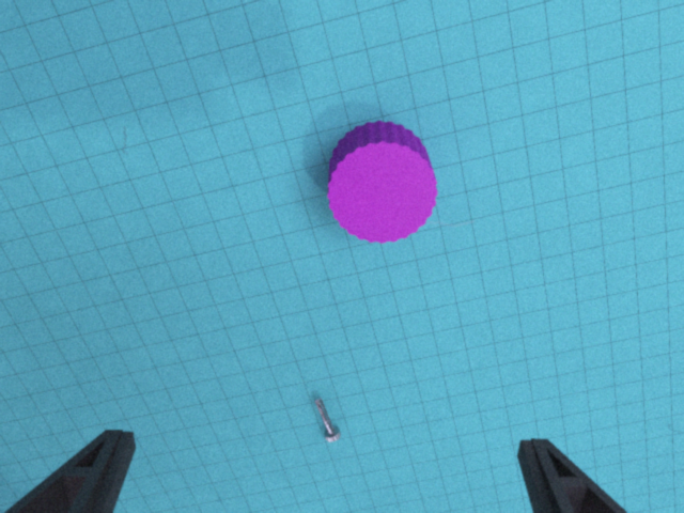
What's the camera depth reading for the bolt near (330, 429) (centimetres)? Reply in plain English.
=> Maybe 28.8 cm.
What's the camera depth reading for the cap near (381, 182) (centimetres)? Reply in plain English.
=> Maybe 21.5 cm.
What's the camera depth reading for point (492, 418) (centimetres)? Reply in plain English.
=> Maybe 29.1 cm.
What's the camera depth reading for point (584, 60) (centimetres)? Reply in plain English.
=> Maybe 21.8 cm.
